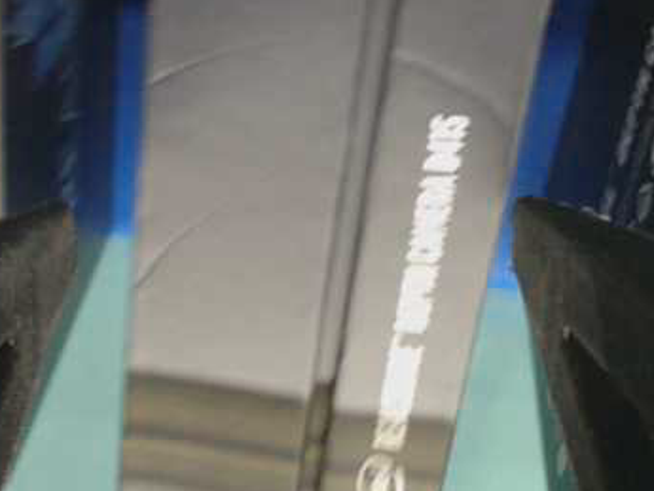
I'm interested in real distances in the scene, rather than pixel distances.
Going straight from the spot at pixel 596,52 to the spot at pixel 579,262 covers 12.8 cm.
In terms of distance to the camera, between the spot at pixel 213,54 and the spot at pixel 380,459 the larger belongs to the spot at pixel 380,459.
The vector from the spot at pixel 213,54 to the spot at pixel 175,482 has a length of 7.7 cm.
